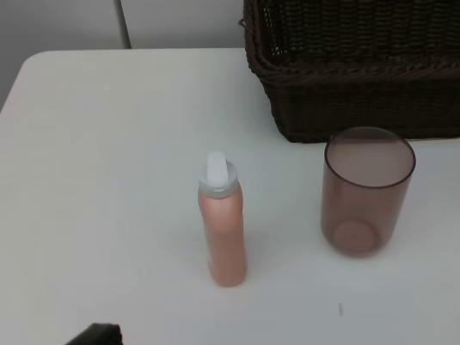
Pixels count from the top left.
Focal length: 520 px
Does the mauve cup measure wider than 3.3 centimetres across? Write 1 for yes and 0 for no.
1

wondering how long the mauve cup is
~10.8 centimetres.

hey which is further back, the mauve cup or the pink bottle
The mauve cup.

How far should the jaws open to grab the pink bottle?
~2.9 centimetres.

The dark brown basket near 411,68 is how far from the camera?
~46.7 centimetres.

